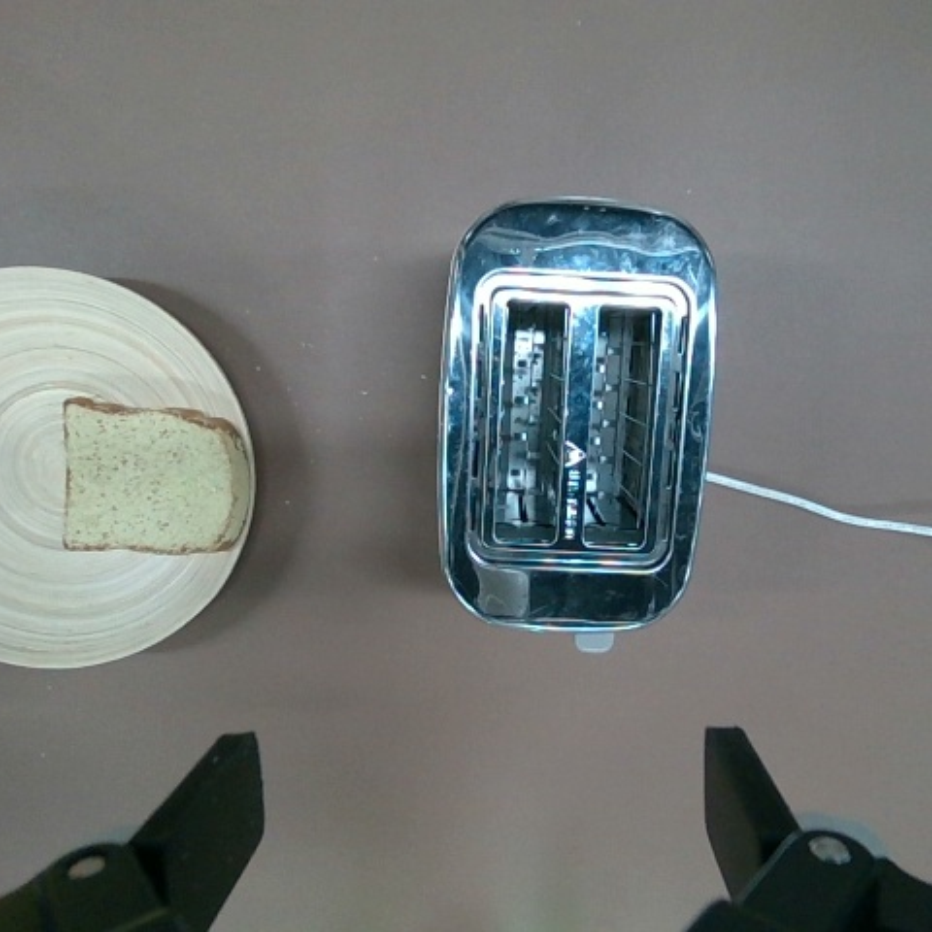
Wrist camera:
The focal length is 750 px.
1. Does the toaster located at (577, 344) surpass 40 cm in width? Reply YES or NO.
NO
